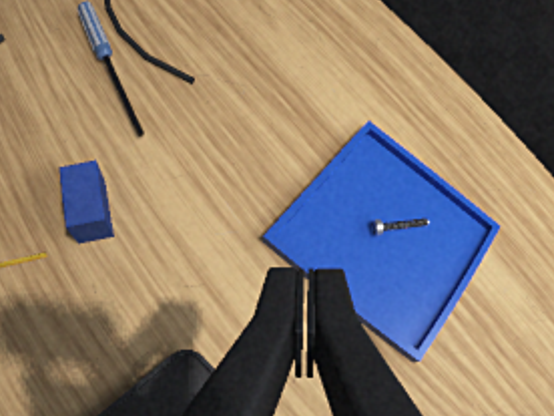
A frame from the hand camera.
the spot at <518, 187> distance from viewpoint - 14 inches
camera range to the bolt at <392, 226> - 13 inches
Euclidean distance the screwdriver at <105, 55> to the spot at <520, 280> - 14 inches
